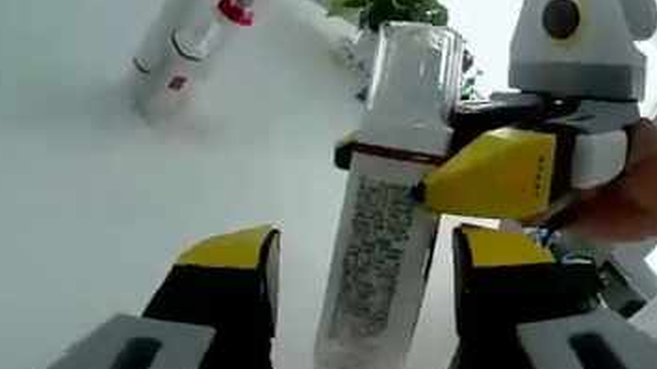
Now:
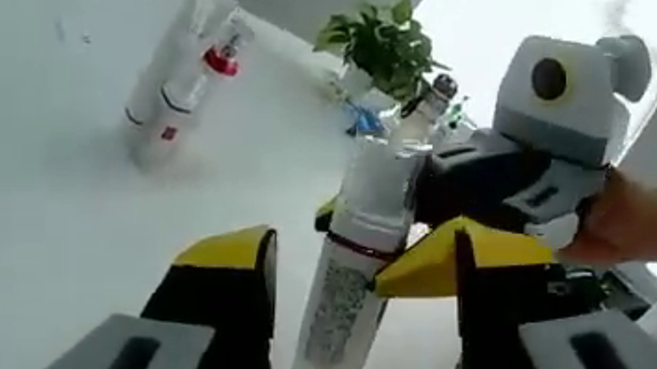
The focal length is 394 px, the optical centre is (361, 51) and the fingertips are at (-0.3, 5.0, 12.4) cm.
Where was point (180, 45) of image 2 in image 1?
out of view
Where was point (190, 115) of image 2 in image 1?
[200, 64]
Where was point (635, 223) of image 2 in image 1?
out of view
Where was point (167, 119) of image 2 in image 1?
[177, 67]
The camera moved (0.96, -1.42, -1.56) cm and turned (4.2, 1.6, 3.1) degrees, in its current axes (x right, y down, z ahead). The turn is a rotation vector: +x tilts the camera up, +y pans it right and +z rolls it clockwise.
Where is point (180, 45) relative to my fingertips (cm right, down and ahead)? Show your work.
In image 1: out of view, so can't triangulate
Estimated depth ≈ 33.2 cm
Right of the camera ≈ -16.4 cm
Down from the camera ≈ -0.6 cm
From the fingertips = (right, down, depth) - fingertips = (-16.4, -0.6, 33.2) - (-0.3, 5.0, 12.4) = (-16.1, -5.6, 20.8) cm
Between the fingers? no
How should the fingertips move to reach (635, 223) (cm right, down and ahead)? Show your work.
In image 1: out of view, so can't triangulate
Estimated depth ≈ 21.2 cm
Right of the camera ≈ 19.8 cm
Down from the camera ≈ 12.4 cm
From the fingertips = (right, down, depth) - fingertips = (19.8, 12.4, 21.2) - (-0.3, 5.0, 12.4) = (20.1, 7.4, 8.8) cm
Between the fingers? no
